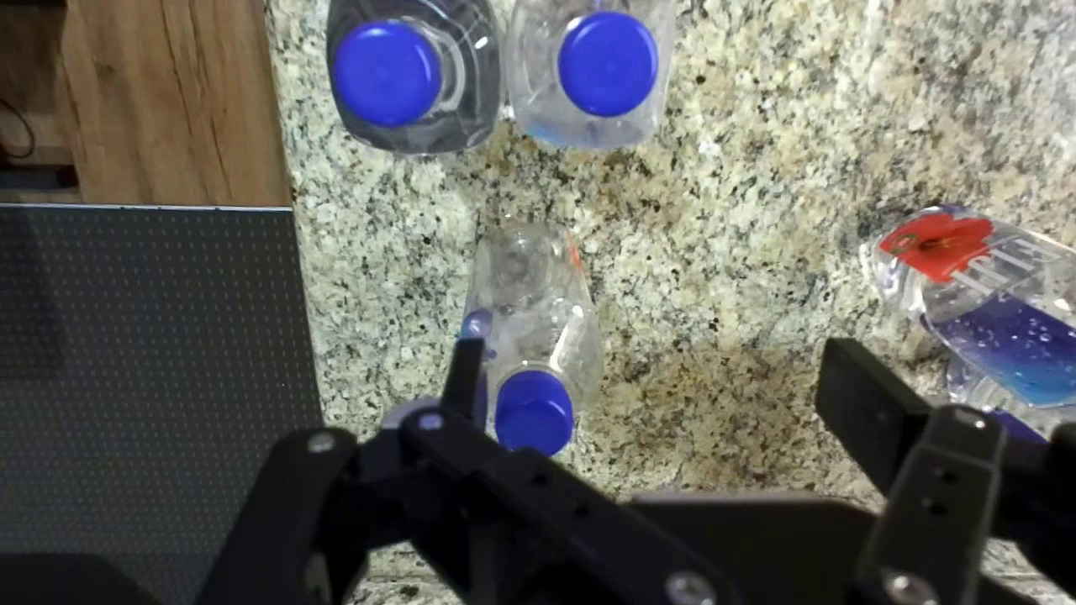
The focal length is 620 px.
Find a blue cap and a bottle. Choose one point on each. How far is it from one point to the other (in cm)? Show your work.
Blue cap: at (607, 61), depth ≈ 18.0 cm
Bottle: at (413, 57), depth ≈ 17.8 cm
Gap in the image plane ≈ 5.6 cm
Depth gap = 18.0 - 17.8 = 0.2 cm
Total distance = √(gap in the image plane² + depth gap²) = √(5.6² + 0.2²) = 5.6 cm
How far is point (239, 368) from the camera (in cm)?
138.5
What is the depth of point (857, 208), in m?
0.39
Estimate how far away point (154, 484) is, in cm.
151.3
